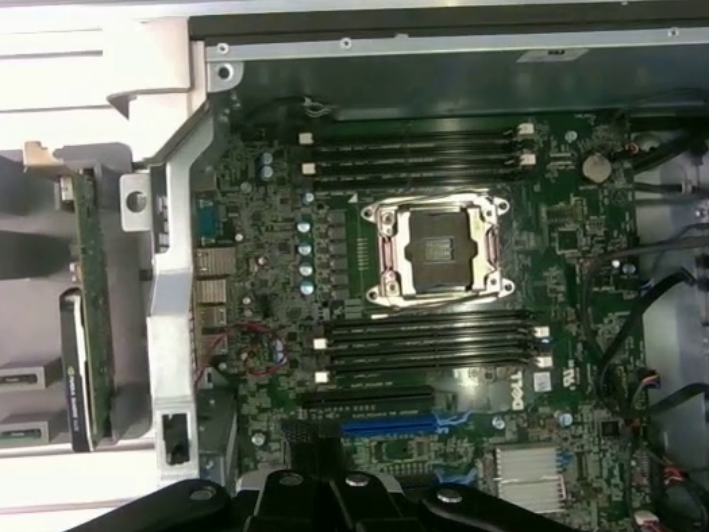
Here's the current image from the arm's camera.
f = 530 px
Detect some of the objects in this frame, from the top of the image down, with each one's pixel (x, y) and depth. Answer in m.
1. black cable: [315, 107]; 0.316 m
2. blue plastic part: [207, 212]; 0.355 m
3. black cable: [681, 276]; 0.360 m
4. blue plastic part: [430, 423]; 0.355 m
5. silver heatsink: [528, 477]; 0.356 m
6. blue plastic part: [469, 478]; 0.358 m

